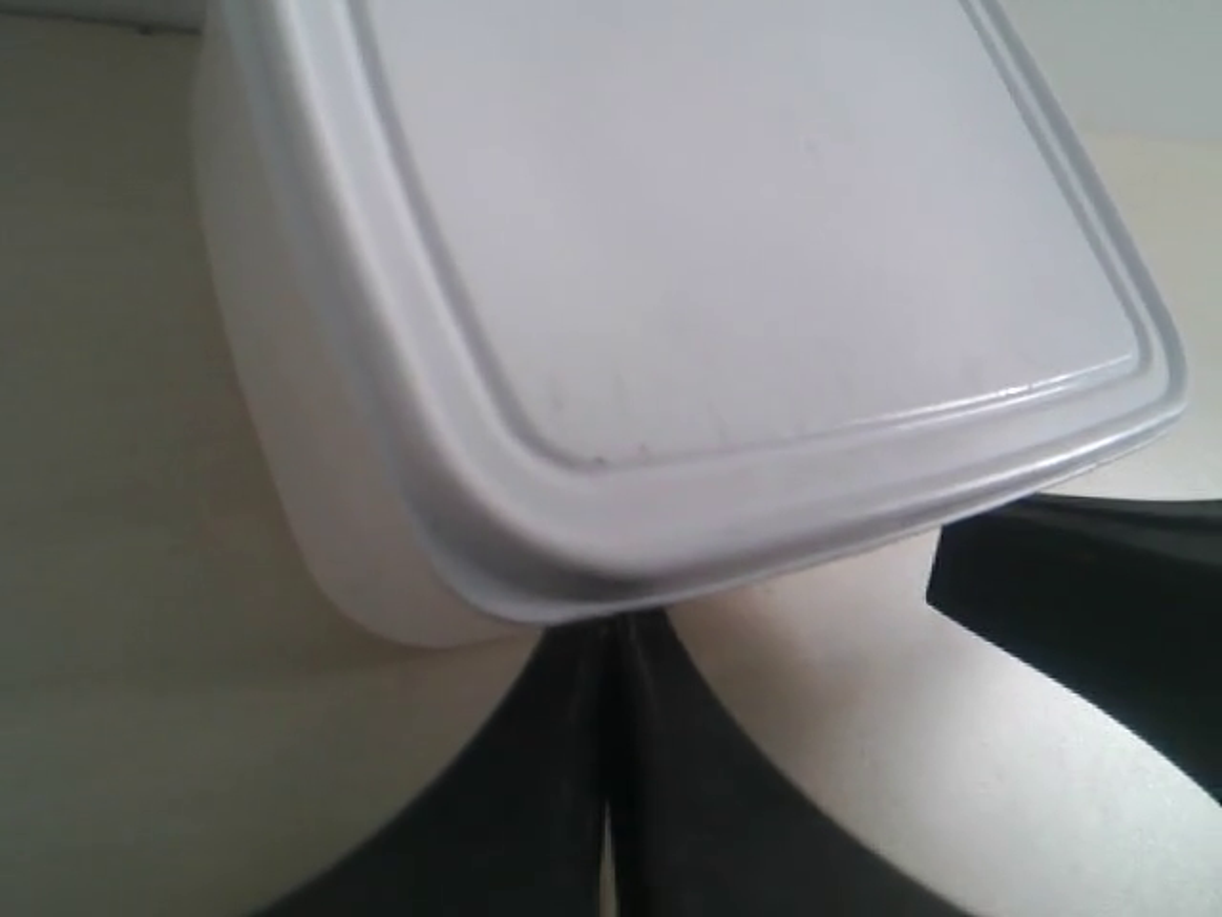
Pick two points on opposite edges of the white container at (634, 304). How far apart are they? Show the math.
True span: about 19.1 cm
Edges: (234, 341), (1095, 178)
Span in the image = sqrt((1095 - 234)^2 + (341 - 178)^2) = 876 px
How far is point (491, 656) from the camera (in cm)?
17.0
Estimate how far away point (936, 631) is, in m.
0.230
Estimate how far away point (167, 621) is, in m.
0.145
